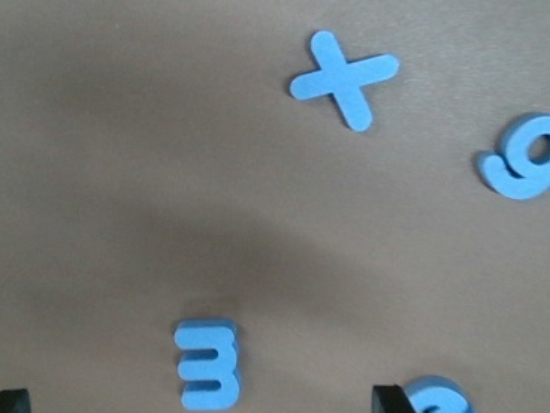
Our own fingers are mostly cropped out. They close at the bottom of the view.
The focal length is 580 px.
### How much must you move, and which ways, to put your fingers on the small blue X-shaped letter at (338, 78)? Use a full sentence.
For the tool tip to get to the small blue X-shaped letter at (338, 78), move it 1.8 inches to the right, 3.6 inches up and 2.1 inches forward.

